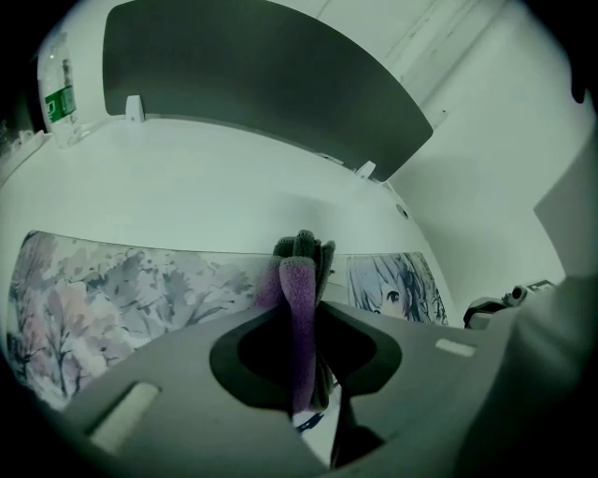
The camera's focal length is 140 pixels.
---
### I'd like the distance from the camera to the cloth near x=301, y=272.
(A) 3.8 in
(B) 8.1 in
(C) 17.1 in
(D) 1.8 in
A

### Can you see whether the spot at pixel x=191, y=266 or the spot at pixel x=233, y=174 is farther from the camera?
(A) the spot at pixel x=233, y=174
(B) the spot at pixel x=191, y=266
A

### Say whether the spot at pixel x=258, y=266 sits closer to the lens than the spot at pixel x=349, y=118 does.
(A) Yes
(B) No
A

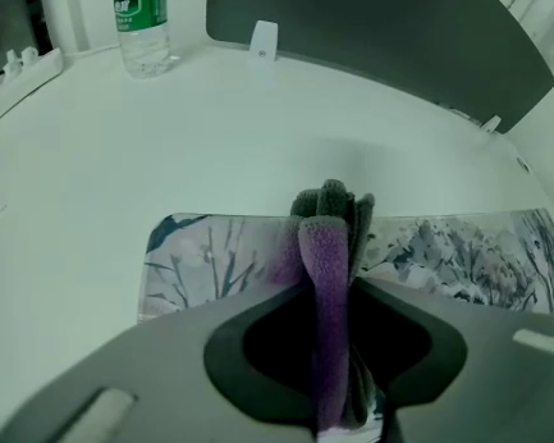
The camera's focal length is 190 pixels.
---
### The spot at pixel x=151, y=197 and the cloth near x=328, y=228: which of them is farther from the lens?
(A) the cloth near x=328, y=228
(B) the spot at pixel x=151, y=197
B

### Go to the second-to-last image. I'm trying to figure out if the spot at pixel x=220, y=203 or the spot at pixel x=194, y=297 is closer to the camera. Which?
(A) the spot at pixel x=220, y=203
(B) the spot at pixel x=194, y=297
B

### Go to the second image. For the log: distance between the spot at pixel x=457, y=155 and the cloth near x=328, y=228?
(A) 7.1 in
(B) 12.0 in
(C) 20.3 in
B

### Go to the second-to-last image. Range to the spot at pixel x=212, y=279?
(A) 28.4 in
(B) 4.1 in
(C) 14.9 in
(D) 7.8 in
B

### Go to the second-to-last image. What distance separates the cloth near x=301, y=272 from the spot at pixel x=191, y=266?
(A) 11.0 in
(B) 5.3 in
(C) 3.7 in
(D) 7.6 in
C

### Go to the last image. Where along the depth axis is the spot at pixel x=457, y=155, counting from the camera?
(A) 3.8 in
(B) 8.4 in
B

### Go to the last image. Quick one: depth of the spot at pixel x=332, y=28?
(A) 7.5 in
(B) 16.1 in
A

